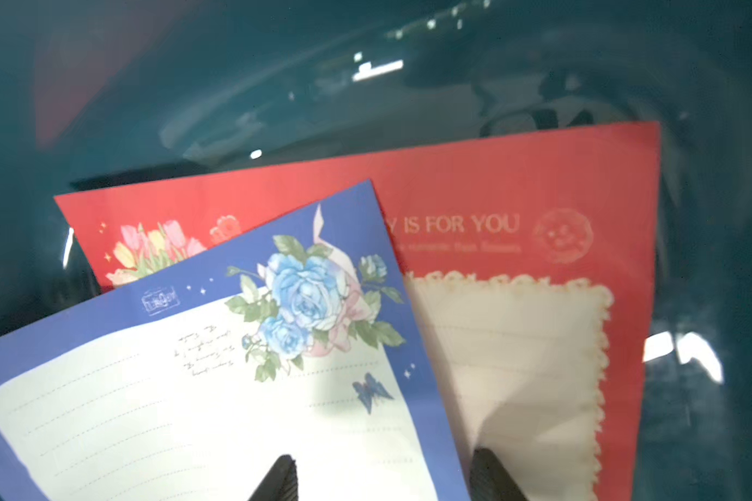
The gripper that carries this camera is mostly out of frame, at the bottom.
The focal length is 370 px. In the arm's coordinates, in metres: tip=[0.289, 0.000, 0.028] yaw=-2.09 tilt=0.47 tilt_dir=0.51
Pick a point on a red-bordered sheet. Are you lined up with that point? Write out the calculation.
Red-bordered sheet: at (528, 201)
Spot straight below the gripper: (392, 454)
Gap right in the picture ≈ 0.029 m
Gap up in the picture ≈ 0.066 m
Picture right, in the arm's axes = (cos(yaw), sin(yaw)) = (cos(-2.09), sin(-2.09)) = (-0.496, -0.868)
Picture up, in the arm's axes = (-sin(yaw), cos(yaw)) = (0.868, -0.496)
Move = gap right · picture right + gap up · picture up = 0.029 · (-0.496, -0.868) + 0.066 · (0.868, -0.496) = (0.043, -0.058) m
Target = tip + move = (0.289, 0.000) + (0.043, -0.058) = (0.332, -0.058) m
Length of the move = √(0.043² + (-0.058)²) = 0.072 m
Lined up (within 0.02 m)? 0.072 ≥ 0.02, so no
